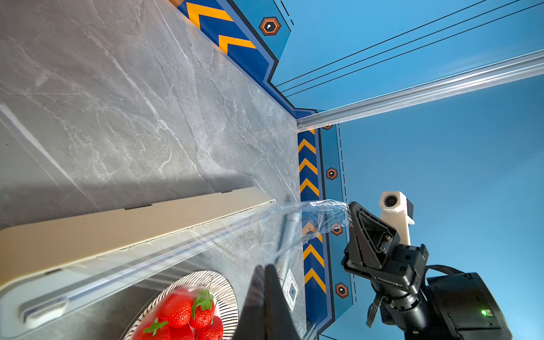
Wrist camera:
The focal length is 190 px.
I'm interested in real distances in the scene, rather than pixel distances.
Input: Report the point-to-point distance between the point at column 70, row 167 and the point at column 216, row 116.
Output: About 241 mm
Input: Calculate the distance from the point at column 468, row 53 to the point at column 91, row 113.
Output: About 809 mm
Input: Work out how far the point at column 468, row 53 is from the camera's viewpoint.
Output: About 494 mm
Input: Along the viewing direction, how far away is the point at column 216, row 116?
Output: About 395 mm
